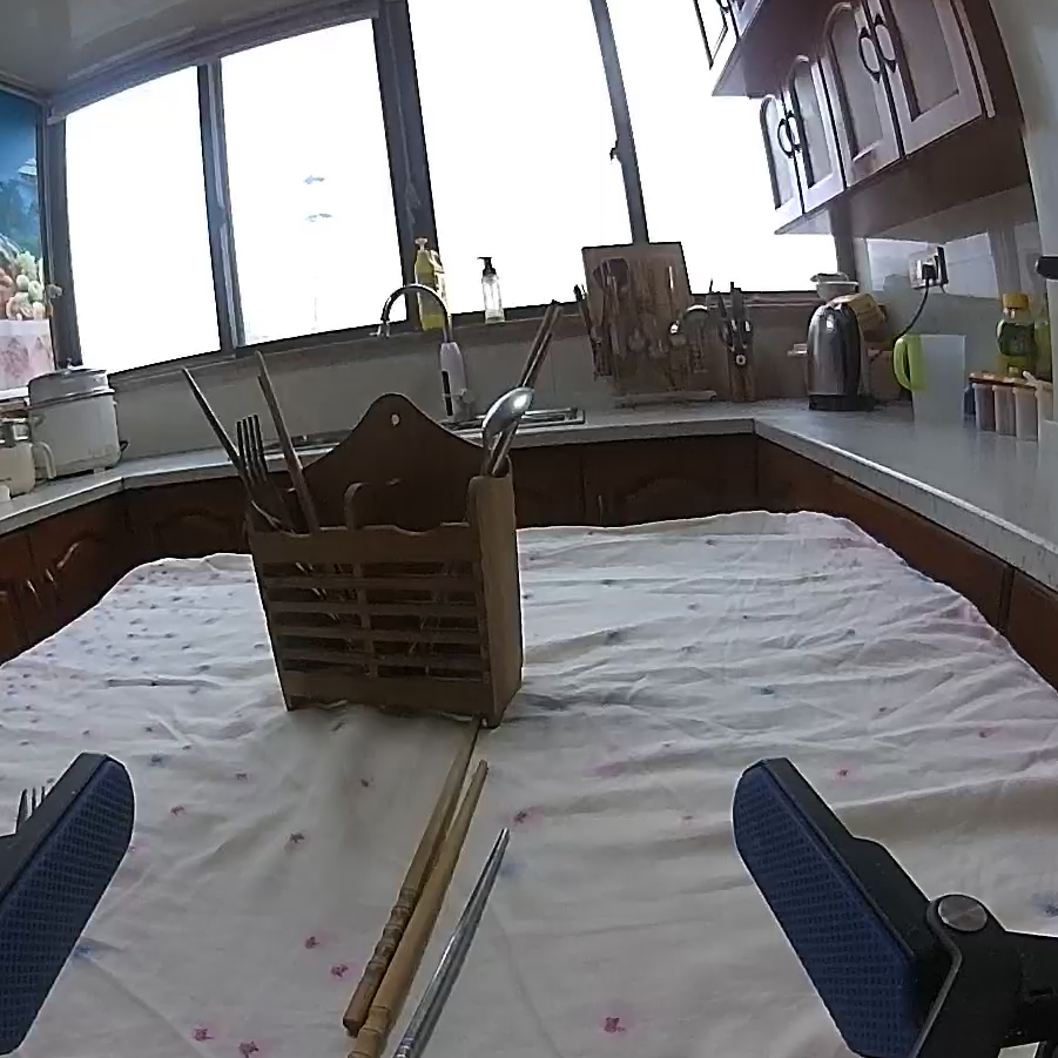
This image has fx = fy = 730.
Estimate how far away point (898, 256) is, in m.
1.501
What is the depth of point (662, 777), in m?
0.322
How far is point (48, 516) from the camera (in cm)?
138.0
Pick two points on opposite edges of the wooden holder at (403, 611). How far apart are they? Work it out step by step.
Physical size ≈ 18.9 cm
Opposite edges: (375, 402), (392, 707)
Size in the image = √((392 − 375)² + (707 − 402)²) = 305 px
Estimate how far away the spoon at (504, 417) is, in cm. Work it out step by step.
Physical size ≈ 4.8 cm
Opposite edges: (484, 460), (520, 385)
Size in the image = √((520 − 484)² + (460 − 385)²) = 83 px
Depth = focal length × physical size ÷ size in the image = 730 × 4.8 ÷ 83 = 42.2 cm
